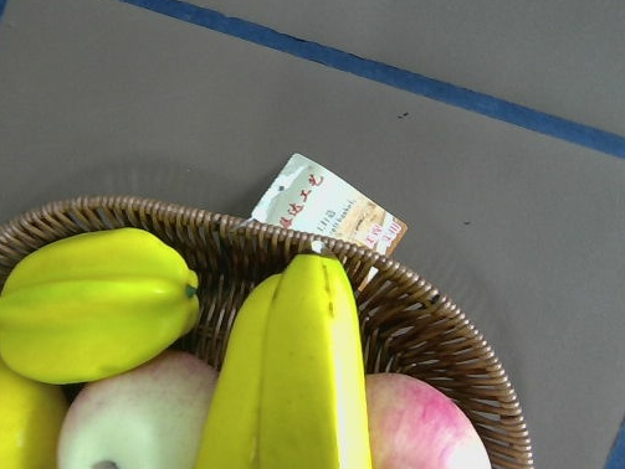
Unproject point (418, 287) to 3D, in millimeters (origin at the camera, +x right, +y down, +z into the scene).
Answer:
(47, 23, 260)

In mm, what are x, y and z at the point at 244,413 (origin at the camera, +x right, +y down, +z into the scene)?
(-26, 69, 223)

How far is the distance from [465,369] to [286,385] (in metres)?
0.099

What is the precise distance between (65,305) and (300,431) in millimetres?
119

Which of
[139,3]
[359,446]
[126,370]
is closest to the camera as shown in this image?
[359,446]

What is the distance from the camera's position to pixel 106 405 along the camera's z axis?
249 millimetres

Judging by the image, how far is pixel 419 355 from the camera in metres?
0.292

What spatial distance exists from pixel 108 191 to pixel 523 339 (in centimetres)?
23.8

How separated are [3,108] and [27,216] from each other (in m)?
0.089

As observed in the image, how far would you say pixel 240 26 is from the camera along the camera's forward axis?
306 millimetres

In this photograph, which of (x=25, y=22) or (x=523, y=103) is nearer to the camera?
(x=523, y=103)

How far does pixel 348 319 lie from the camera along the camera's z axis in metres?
0.224

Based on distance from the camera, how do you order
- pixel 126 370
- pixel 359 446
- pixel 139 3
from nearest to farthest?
pixel 359 446 → pixel 126 370 → pixel 139 3

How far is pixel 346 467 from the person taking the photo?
206 millimetres

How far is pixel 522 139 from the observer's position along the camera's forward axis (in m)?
0.294

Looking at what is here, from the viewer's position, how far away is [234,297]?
0.307 meters

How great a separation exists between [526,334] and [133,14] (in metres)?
0.273

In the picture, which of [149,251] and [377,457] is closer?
[377,457]

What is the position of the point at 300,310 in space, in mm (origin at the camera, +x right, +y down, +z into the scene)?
(-5, 29, 222)

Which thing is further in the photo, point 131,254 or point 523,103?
point 523,103

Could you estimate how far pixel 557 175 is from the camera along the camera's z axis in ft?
0.964

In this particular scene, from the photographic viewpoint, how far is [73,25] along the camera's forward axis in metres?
0.317

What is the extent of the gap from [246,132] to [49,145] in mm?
117
